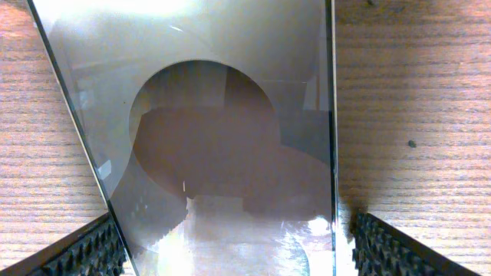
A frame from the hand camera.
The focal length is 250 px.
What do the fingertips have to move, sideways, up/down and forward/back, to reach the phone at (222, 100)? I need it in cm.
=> 1 centimeter left, 5 centimeters up, 1 centimeter forward
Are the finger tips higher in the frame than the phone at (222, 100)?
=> no
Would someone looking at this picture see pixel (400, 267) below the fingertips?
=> yes
